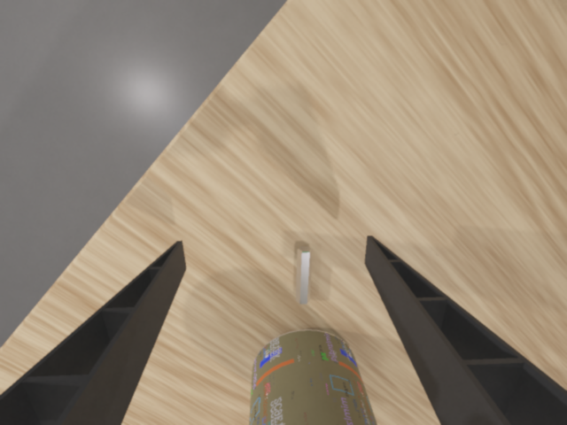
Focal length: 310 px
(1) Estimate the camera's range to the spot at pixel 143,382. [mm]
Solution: About 222 millimeters.
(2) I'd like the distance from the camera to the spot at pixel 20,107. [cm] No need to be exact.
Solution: Estimated at 72 centimeters.
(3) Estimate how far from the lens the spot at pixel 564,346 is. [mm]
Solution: Looks like 229 millimeters.
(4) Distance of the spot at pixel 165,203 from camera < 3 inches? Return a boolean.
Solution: false
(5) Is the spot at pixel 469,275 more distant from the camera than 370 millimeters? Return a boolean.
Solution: false
